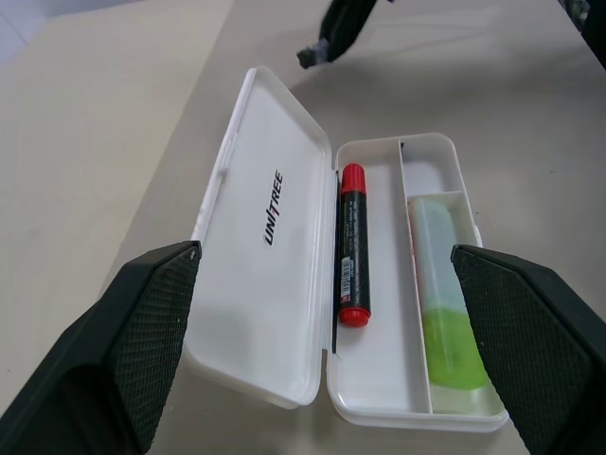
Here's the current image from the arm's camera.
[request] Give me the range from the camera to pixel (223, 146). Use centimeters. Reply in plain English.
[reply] Looks like 17.6 cm.
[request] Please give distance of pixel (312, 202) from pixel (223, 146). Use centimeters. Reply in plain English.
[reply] Somewhere around 8.6 cm.
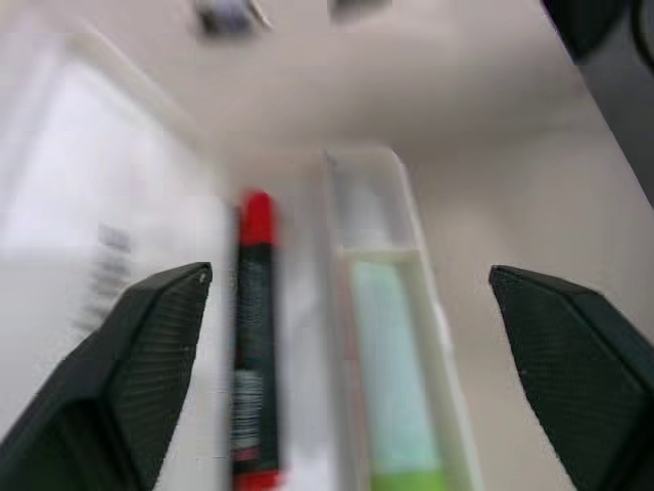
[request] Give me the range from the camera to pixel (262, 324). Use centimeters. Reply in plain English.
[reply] Looks like 17.4 cm.
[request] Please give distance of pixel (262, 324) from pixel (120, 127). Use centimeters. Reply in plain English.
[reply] Somewhere around 9.9 cm.
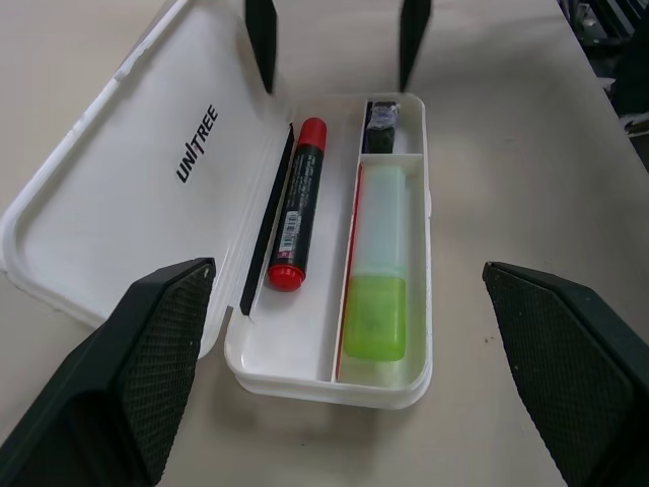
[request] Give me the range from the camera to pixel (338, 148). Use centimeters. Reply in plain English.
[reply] Looks like 26.1 cm.
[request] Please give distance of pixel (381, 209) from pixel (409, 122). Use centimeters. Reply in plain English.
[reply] Somewhere around 8.3 cm.
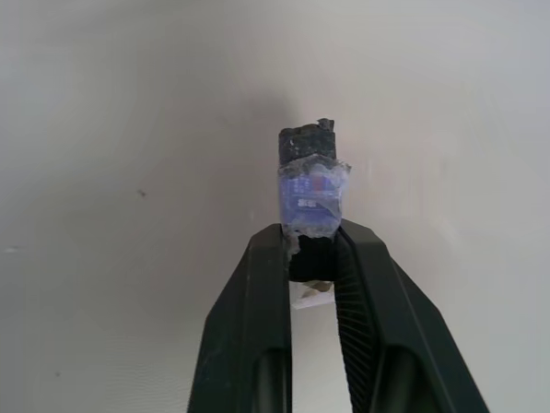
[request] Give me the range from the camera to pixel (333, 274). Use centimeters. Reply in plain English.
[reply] Looks like 8.6 cm.
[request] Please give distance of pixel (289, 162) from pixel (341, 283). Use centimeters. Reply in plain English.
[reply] Somewhere around 3.1 cm.
